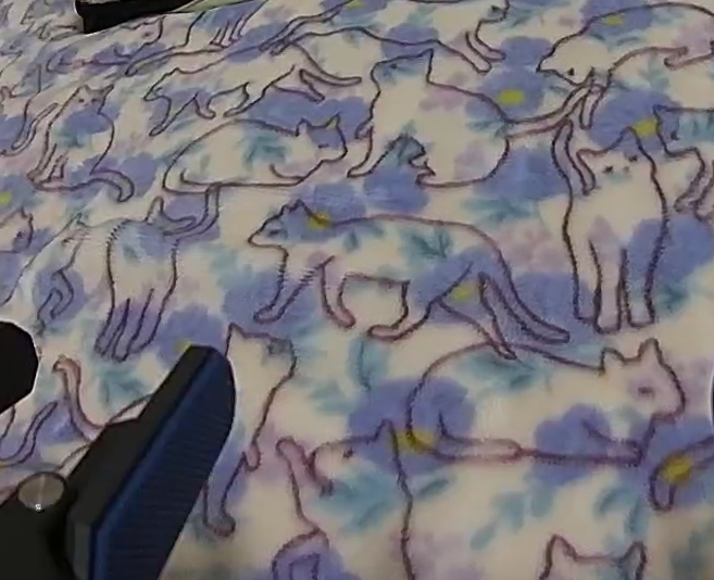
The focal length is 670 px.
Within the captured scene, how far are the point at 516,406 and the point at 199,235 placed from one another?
0.631 ft

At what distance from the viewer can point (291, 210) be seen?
34.3cm

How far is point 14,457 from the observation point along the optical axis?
0.301 meters

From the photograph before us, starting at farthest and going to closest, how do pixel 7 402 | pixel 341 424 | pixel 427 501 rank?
pixel 341 424 > pixel 427 501 > pixel 7 402

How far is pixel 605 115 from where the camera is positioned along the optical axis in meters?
0.318

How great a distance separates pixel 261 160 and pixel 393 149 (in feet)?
0.257

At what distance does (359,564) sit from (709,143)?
0.250 metres

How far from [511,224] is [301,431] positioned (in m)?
0.133

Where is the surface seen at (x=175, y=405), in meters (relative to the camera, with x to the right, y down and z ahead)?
(-0.031, 0.020, 0.110)

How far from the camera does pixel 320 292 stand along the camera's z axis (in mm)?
309

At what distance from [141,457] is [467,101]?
29.7cm

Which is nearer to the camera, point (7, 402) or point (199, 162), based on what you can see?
point (7, 402)

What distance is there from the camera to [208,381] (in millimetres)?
120

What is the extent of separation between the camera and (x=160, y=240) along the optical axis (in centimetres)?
35.9

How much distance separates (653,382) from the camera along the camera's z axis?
239 millimetres

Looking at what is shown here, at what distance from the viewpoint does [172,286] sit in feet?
1.115

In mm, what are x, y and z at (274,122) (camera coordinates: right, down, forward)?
(-50, -98, 384)

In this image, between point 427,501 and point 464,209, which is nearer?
point 427,501

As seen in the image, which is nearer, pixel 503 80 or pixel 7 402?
pixel 7 402

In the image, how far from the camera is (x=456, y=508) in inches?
9.26

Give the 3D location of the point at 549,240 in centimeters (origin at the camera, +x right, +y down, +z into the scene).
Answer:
(8.6, -2.1, 28.9)

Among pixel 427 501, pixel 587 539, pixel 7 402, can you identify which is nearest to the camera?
pixel 7 402

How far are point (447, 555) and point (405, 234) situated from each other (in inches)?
5.96
